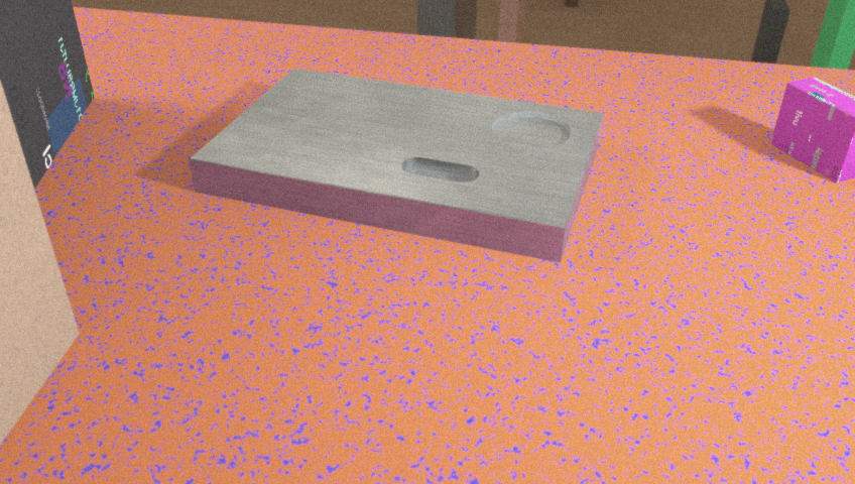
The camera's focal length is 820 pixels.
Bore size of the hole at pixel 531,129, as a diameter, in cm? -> 4.6
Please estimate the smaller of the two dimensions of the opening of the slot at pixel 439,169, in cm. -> 1.8
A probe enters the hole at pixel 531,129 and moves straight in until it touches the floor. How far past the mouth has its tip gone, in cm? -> 0.4
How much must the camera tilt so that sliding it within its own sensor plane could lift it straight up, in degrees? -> 35
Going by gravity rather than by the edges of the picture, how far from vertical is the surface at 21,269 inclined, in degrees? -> 0
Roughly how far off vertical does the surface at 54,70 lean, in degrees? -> 0
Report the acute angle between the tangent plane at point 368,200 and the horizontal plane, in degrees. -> 90
